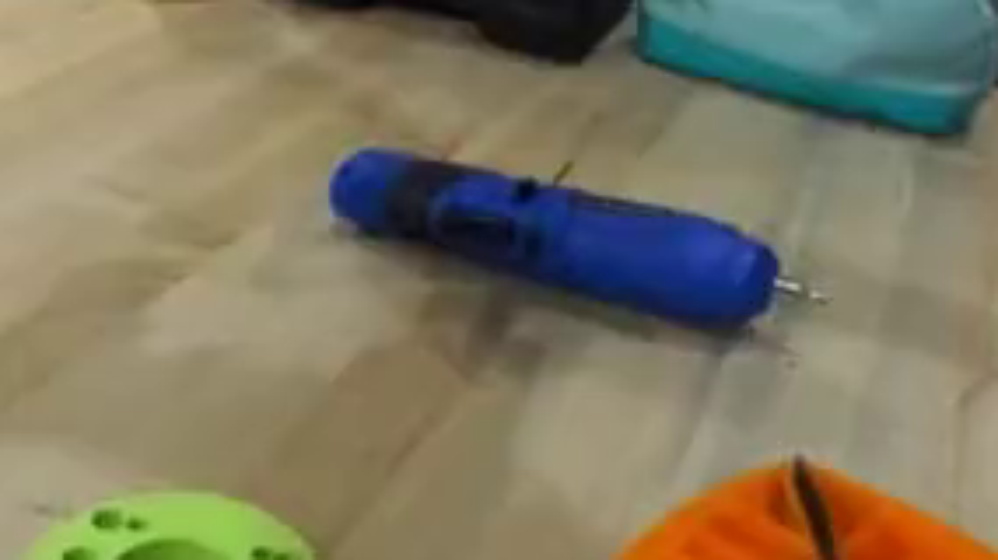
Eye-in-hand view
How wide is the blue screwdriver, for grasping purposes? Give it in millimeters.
44 mm
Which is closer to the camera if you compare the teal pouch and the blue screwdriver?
The blue screwdriver
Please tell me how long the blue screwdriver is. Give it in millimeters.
211 mm
